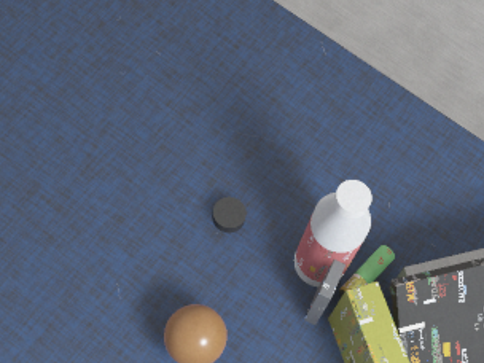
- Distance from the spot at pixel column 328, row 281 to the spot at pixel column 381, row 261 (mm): 102mm
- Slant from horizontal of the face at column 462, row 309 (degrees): 44°
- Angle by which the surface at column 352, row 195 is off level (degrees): 0°
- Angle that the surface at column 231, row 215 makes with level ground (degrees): 0°
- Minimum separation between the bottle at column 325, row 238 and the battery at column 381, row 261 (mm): 7mm
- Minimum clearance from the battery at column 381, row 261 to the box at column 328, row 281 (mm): 8mm
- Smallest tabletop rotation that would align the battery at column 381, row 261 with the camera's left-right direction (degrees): 47°
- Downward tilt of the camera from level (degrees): 65°
